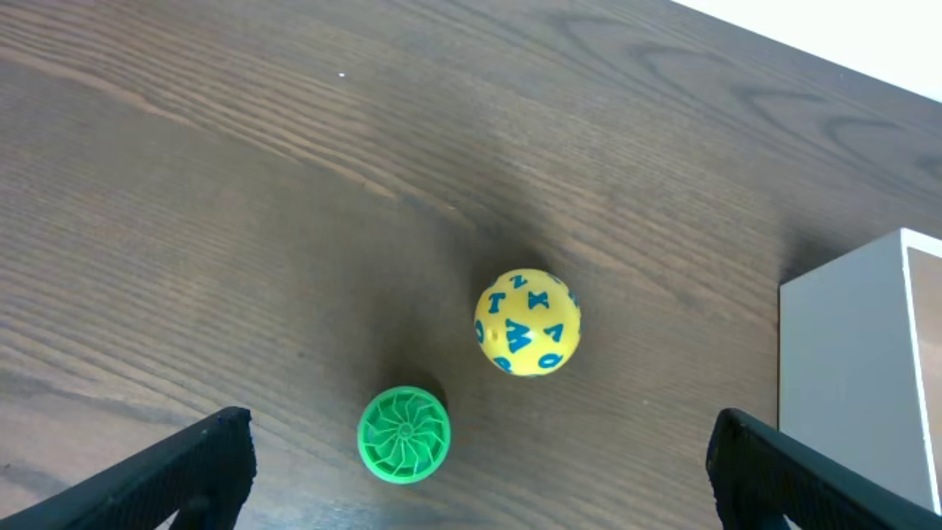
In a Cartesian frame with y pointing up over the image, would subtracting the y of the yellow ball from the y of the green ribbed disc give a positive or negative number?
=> Negative.
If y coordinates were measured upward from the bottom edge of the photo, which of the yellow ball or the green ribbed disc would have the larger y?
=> The yellow ball.
